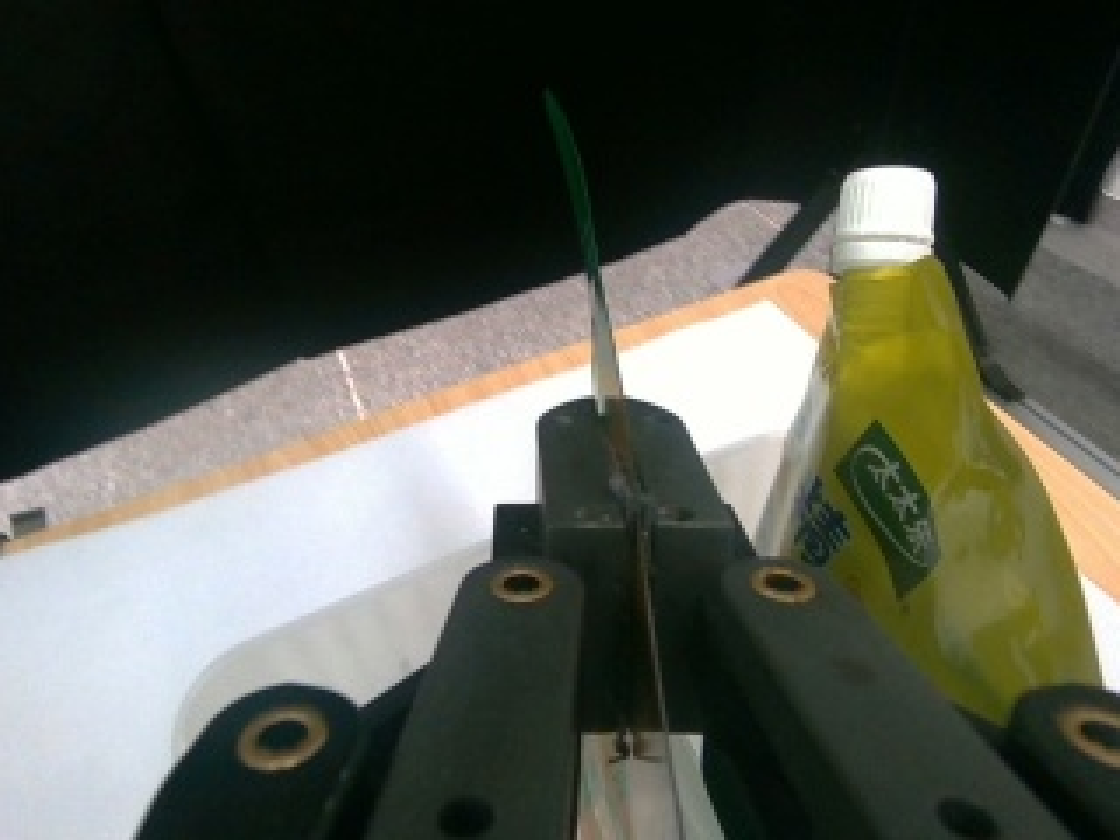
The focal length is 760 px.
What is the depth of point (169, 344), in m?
1.169
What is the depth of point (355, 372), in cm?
149.9
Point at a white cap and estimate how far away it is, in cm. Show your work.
Pixel: (887, 201)
Opposite edges: (882, 169), (882, 264)
Apparent size = 264 − 169 = 95 px
True size ≈ 2.0 cm
Depth = focal length × true size / apparent size = 760 × 2.0 / 95 = 16.0 cm
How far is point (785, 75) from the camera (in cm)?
129.6
